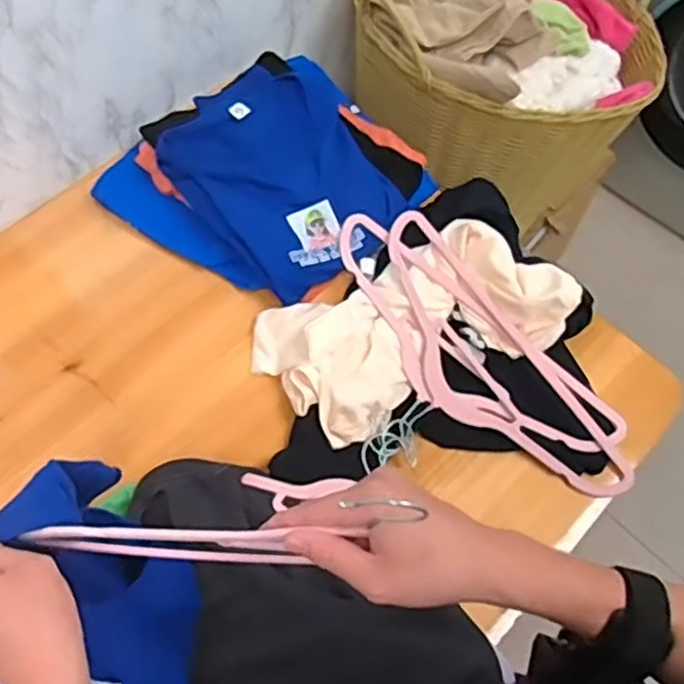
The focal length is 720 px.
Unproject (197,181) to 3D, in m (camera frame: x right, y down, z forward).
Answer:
(-0.176, -0.195, 0.872)

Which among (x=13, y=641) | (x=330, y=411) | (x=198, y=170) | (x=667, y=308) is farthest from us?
(x=667, y=308)

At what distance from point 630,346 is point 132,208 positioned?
0.651 meters

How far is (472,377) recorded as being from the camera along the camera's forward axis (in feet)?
2.706

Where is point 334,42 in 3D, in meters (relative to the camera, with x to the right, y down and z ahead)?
(-0.012, -0.482, 1.153)

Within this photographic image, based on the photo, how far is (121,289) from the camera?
2.884ft

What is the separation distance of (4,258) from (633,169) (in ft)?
4.745

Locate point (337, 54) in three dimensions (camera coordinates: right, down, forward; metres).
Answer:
(-0.008, -0.468, 1.168)

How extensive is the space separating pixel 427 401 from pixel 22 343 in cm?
48.0

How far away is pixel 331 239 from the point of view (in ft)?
2.852

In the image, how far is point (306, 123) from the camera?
901mm

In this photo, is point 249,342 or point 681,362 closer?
point 249,342

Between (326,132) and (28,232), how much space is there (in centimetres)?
39.9

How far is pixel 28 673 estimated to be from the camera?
1.286 ft

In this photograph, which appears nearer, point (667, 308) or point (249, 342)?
point (249, 342)

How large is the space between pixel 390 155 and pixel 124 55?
1.150 feet

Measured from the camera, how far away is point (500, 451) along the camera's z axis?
2.647 feet

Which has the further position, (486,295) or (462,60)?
(462,60)

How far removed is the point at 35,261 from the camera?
892mm

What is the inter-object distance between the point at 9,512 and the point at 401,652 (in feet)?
1.305

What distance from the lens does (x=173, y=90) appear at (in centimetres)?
97.2

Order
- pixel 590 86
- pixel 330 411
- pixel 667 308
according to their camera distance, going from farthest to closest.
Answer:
pixel 667 308
pixel 590 86
pixel 330 411

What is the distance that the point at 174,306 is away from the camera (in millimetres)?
873
